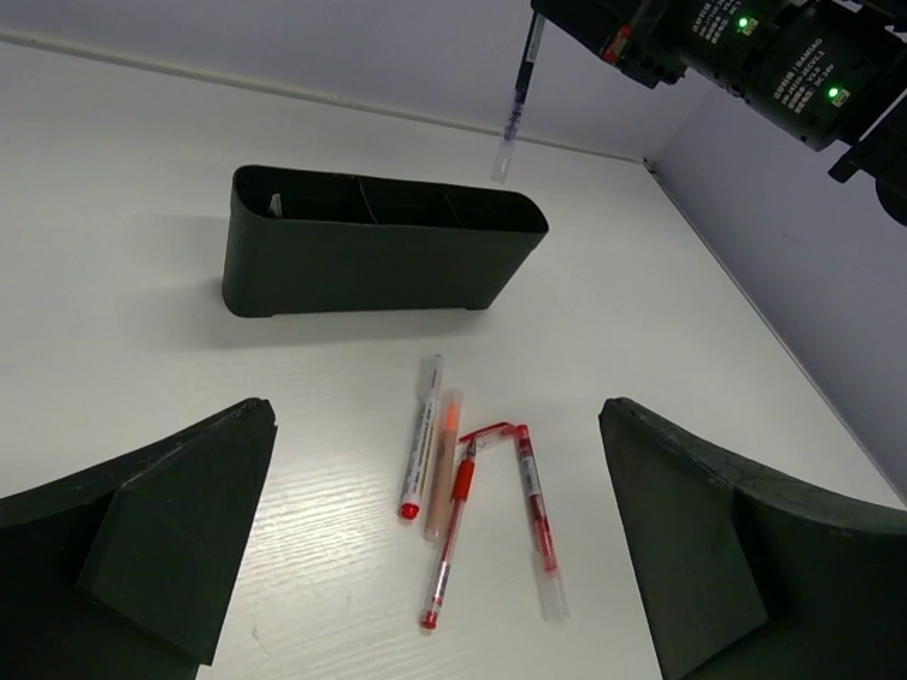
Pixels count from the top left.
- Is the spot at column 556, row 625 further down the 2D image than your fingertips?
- yes
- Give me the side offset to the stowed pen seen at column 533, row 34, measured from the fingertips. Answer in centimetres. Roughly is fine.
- right 6 centimetres
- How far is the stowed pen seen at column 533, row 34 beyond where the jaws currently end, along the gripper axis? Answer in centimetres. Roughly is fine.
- approx. 31 centimetres
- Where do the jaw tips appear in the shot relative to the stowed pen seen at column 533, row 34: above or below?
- below
